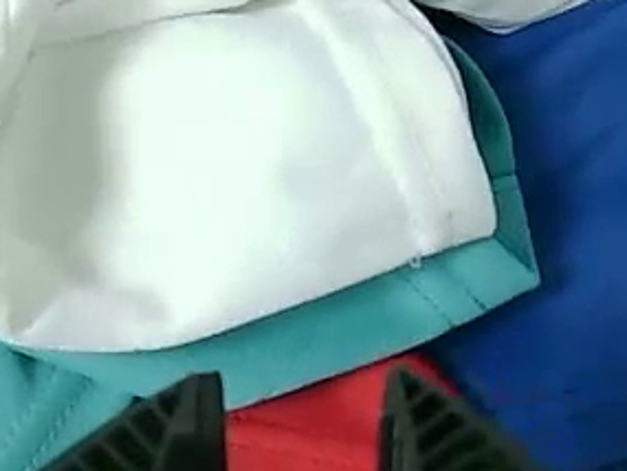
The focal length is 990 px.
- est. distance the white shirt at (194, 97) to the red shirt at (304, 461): 0.074 m
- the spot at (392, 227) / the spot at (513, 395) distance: 0.046 m
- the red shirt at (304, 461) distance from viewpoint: 0.194 m
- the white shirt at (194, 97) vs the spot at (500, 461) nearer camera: the spot at (500, 461)
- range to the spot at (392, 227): 0.181 m
